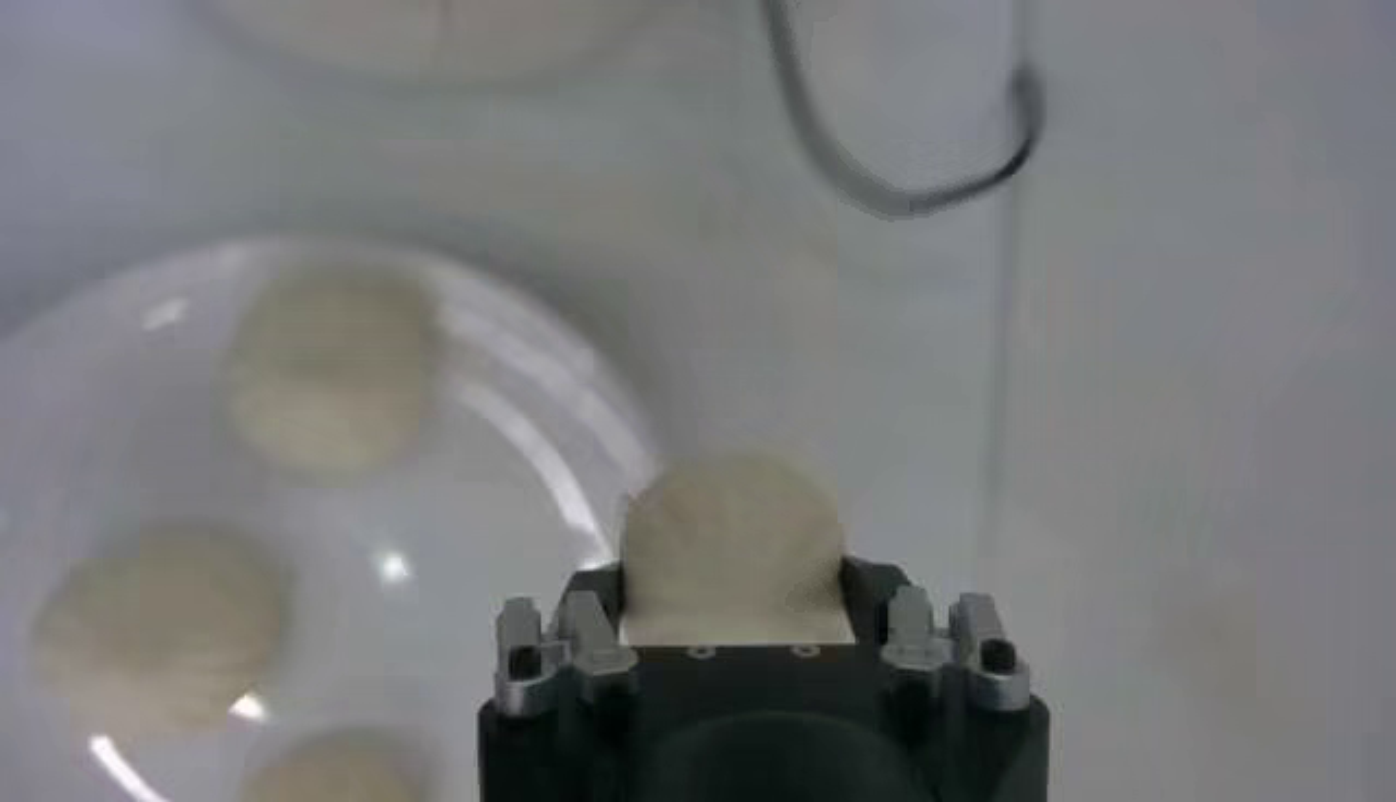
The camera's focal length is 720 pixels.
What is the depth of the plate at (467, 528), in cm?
32.2
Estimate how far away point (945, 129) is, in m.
0.438
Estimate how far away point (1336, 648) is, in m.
0.539
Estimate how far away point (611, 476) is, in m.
0.350
